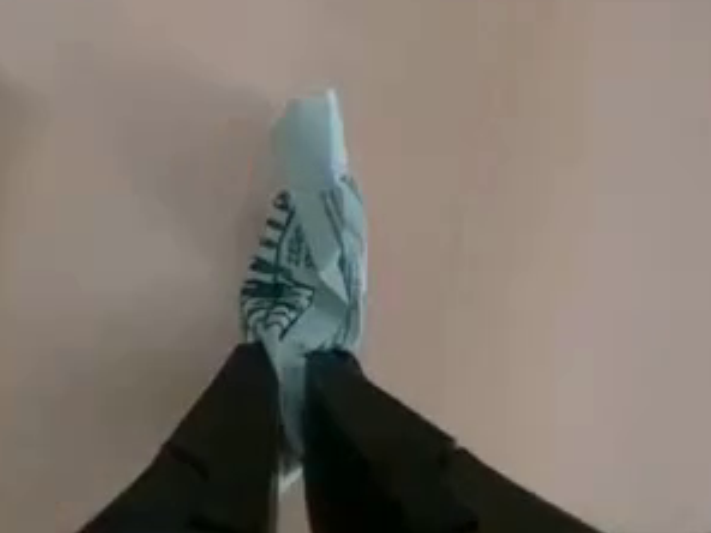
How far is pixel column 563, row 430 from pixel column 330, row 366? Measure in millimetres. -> Approx. 39 mm
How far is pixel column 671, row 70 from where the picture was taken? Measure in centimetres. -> Approx. 13.8 cm
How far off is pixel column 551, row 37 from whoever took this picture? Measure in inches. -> Approx. 5.2 in
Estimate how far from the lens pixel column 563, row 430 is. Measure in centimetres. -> Approx. 11.9 cm
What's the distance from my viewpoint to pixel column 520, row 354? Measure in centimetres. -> Approx. 11.9 cm
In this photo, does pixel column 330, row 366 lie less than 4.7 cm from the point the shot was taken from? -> No
